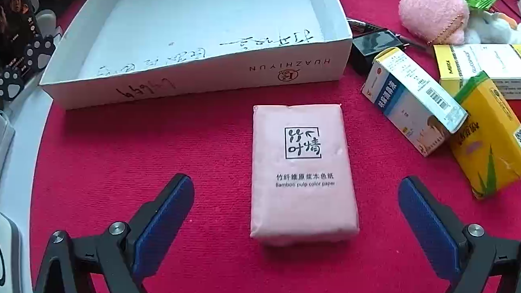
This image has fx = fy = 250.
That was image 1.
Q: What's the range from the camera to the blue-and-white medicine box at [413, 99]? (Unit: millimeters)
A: 137 mm
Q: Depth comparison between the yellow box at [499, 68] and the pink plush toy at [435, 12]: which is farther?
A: the pink plush toy
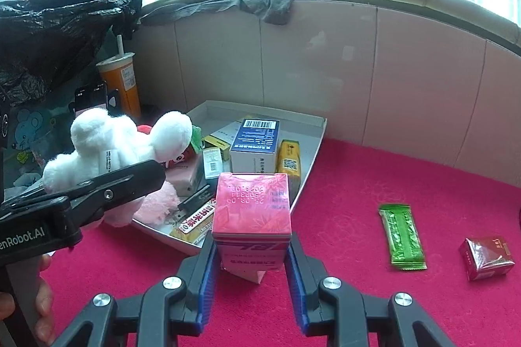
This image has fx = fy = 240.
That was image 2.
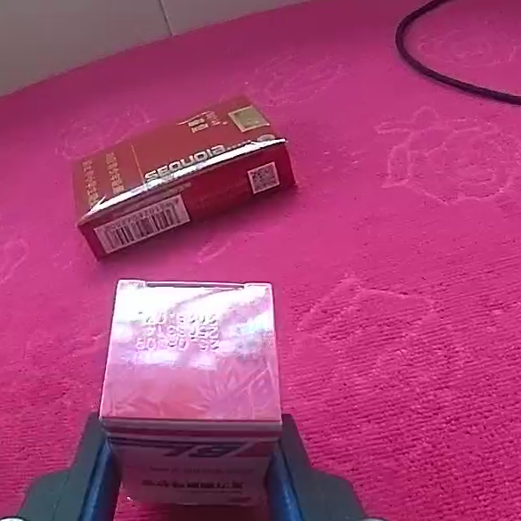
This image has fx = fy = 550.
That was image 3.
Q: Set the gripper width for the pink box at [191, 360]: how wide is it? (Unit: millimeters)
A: 33 mm
